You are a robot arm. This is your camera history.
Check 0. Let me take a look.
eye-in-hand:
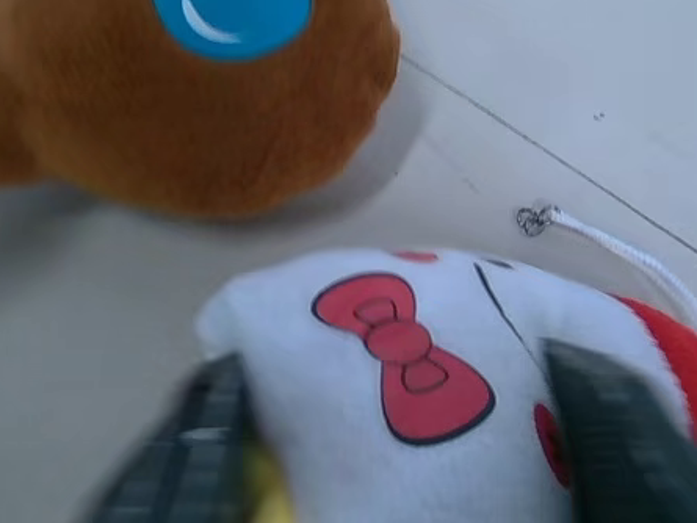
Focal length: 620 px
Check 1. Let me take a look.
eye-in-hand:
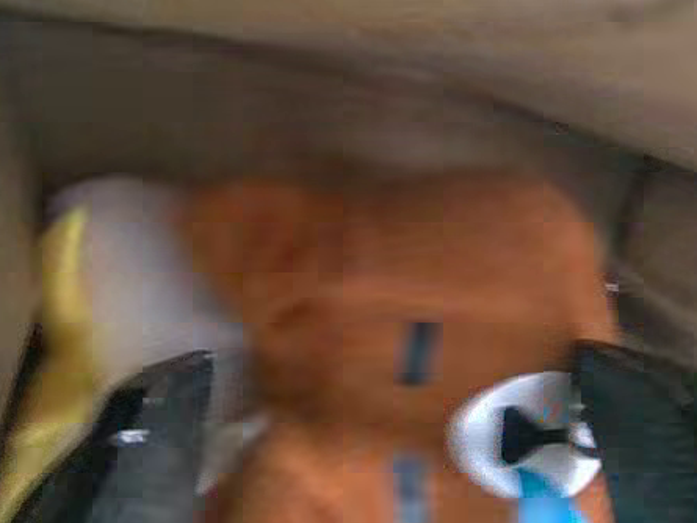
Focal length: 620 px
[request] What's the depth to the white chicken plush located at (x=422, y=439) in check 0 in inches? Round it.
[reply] ~3 inches.
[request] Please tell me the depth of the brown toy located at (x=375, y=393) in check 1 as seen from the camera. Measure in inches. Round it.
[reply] ~4 inches.
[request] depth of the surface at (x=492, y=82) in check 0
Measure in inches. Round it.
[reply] ~7 inches.
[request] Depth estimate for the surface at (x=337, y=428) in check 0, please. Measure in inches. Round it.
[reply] ~3 inches.
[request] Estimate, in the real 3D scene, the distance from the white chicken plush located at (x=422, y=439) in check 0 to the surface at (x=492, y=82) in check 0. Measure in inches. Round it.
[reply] ~5 inches.
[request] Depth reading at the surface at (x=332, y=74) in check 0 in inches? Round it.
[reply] ~5 inches.
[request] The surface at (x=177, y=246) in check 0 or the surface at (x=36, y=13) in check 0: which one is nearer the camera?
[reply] The surface at (x=36, y=13) in check 0.
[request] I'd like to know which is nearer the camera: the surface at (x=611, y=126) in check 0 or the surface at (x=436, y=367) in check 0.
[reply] The surface at (x=436, y=367) in check 0.
